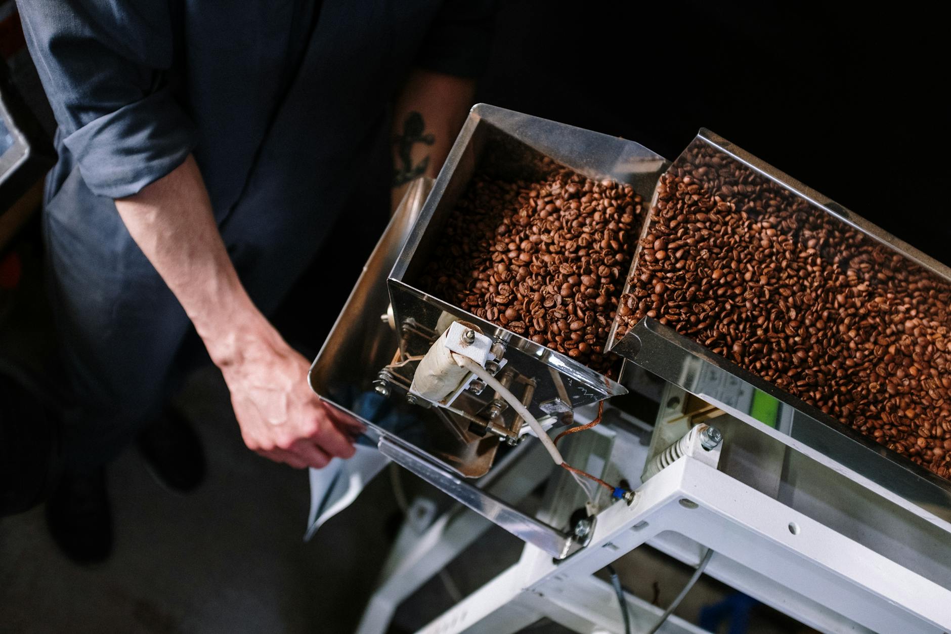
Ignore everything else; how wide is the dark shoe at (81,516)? Around 0.12m
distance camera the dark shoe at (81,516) Around 1.67m
